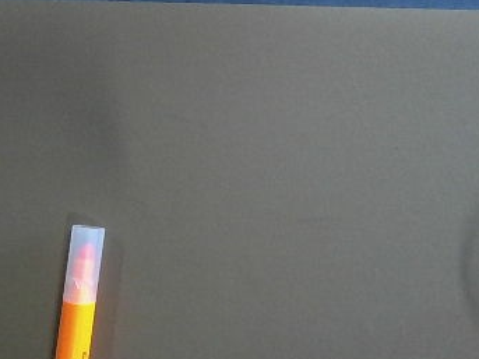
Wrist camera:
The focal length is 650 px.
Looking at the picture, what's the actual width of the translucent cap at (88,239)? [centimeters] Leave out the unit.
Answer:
1.6
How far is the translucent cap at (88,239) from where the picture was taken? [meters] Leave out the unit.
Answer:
0.312
